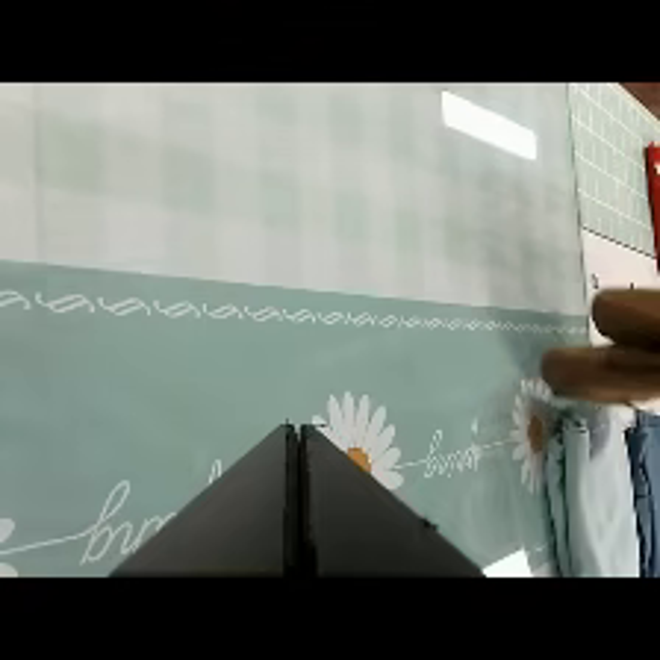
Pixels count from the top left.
Say which is nearer to the lens: the surface at <154, 528> or the surface at <425, 419>.
the surface at <154, 528>
What's the camera depth reading for the surface at <254, 337> (centimeters)?
44.6 centimeters
Check whether the distance from the camera to the surface at <81, 228> is below 80 centimeters.
yes
